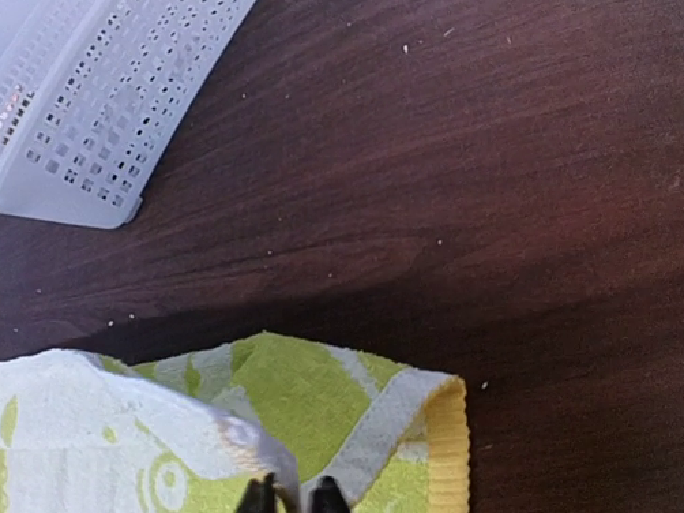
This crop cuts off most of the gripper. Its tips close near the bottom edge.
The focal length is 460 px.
In the left-right direction, the towel near [116, 449] is displaced from the claw by 9.3 centimeters to the left.
Along the tool axis, the towel near [116, 449] sits beyond the tool tip by 9.7 centimeters.
